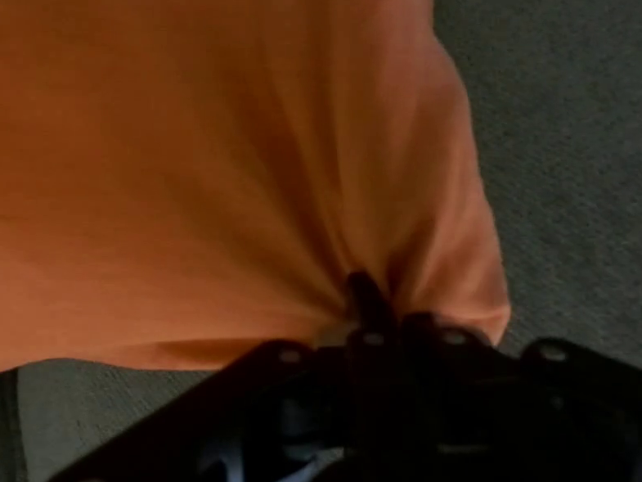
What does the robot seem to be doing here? Gripping orange fabric near a corner
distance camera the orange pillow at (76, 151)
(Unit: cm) about 18.3 cm
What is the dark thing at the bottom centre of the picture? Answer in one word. Gripper
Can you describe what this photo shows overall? A large piece of orange fabric, possibly a pillow or a folded cloth, lies on a dark grey textured surface. A black gripper reaches in from the bottom and meets the fabric near its lower right corner, where creases fan out from the contact point.
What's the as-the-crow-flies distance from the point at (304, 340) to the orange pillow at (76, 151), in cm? about 9.2 cm
